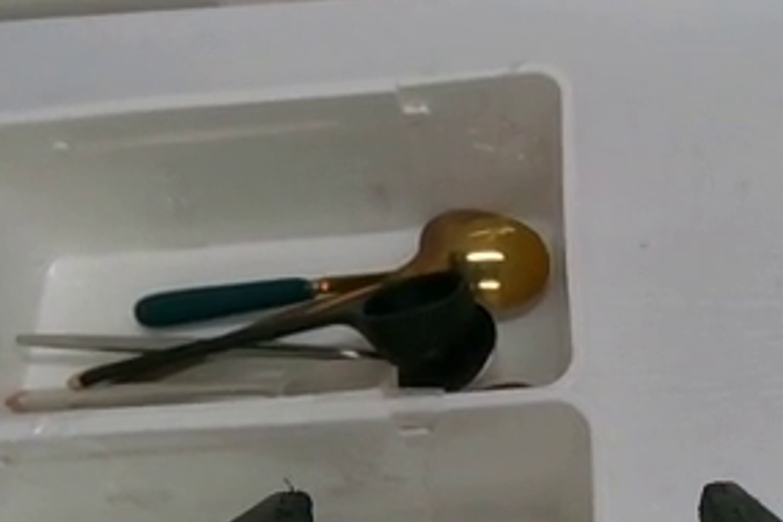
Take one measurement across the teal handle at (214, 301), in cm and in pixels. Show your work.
True span ≈ 8.0 cm
Endpoints: (135, 313), (312, 288)
Span in pixels = √((312 − 135)² + (313 − 288)²) = 179 px
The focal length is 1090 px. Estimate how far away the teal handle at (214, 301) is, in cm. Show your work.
Distance = focal length × true span ÷ span in pixels = 1090 × 8.0 ÷ 179 = 48.7 cm
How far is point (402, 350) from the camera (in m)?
0.429
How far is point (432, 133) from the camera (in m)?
0.438
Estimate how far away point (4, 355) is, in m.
0.464
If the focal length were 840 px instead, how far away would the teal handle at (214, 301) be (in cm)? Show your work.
Distance = focal length × true span ÷ span in pixels = 840 × 8.0 ÷ 179 = 37.5 cm
